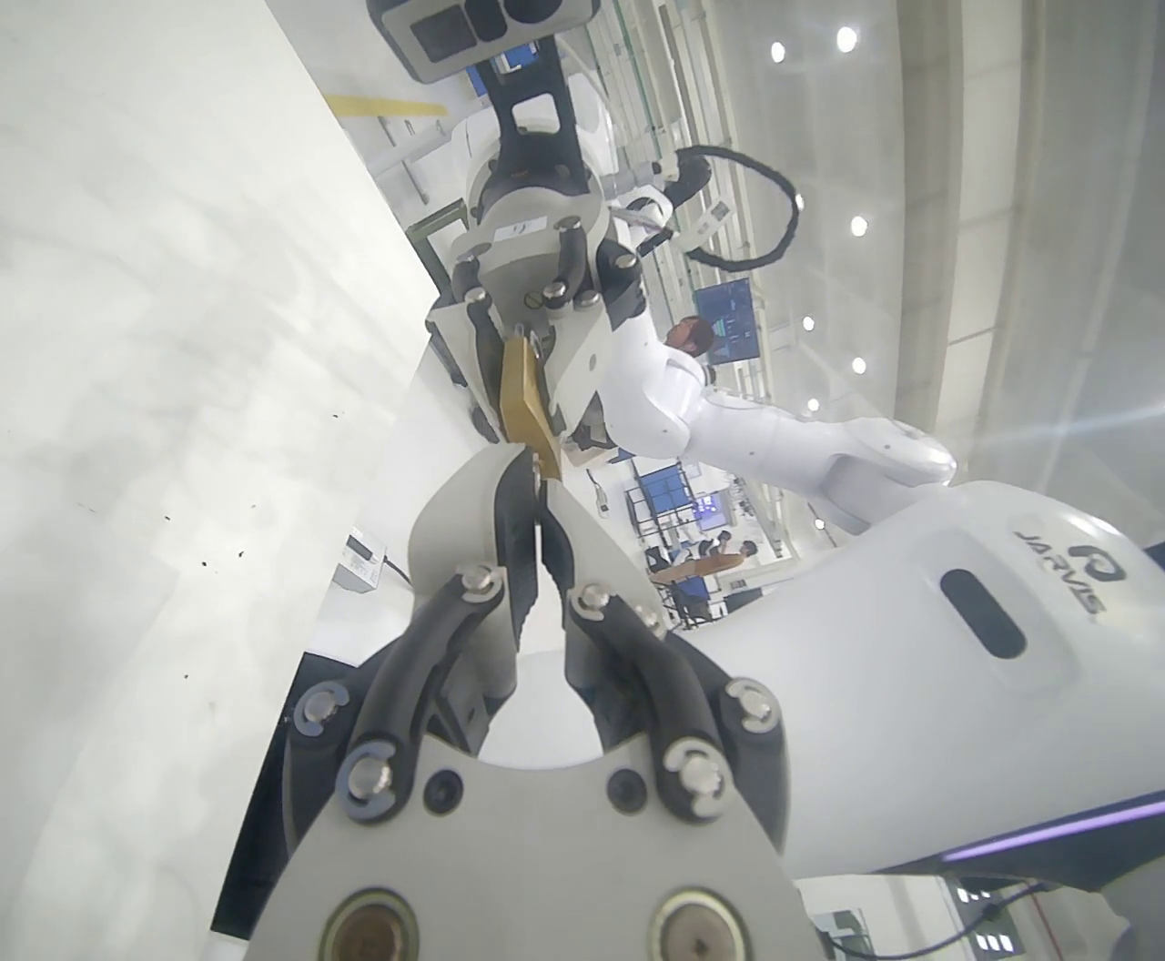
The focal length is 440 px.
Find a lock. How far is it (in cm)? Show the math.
Pixel: (518, 399)
Endpoints: (499, 416), (543, 405)
Size in pixels = sqrt((543 - 499)**2 + (416 - 405)**2) = 45 px
Real size ~ 1.3 cm
Distance = focal length * real size / size in pixels = 440 * 1.3 / 45 = 12.7 cm
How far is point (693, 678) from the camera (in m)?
0.076
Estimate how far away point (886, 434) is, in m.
0.471
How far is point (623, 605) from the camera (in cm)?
9.0
